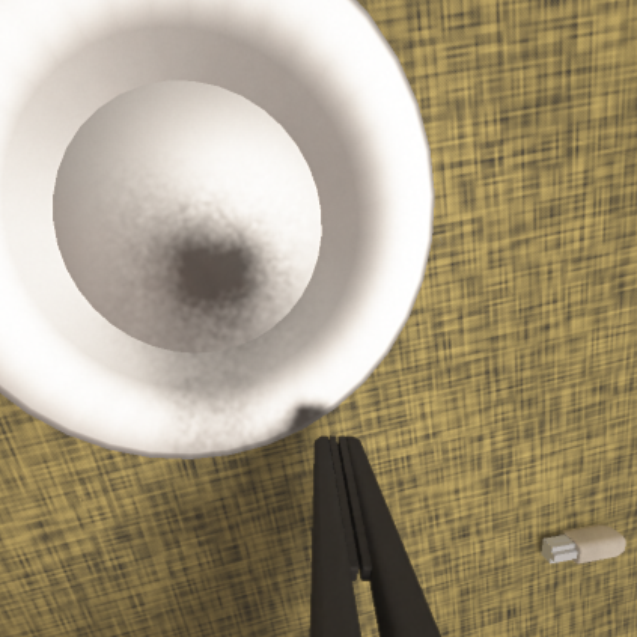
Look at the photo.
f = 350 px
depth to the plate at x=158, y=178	5 in.
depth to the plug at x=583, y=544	9 in.
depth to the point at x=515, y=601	9 in.
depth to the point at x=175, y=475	7 in.
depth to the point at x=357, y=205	6 in.
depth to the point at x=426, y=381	7 in.
